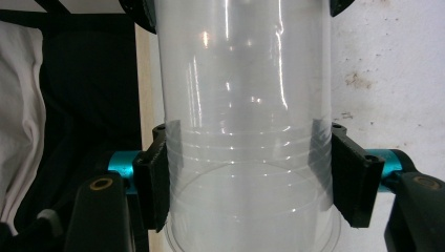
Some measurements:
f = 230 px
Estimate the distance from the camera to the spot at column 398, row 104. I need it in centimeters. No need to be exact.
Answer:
Around 19 centimetres
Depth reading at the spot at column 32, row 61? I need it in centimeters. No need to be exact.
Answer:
Around 33 centimetres
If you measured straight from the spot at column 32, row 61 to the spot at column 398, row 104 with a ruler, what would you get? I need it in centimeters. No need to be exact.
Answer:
Around 45 centimetres
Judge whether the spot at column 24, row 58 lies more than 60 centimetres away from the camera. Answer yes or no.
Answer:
No
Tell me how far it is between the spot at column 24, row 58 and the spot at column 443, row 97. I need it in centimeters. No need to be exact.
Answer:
Around 49 centimetres
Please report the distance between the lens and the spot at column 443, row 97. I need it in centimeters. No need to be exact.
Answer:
Around 19 centimetres
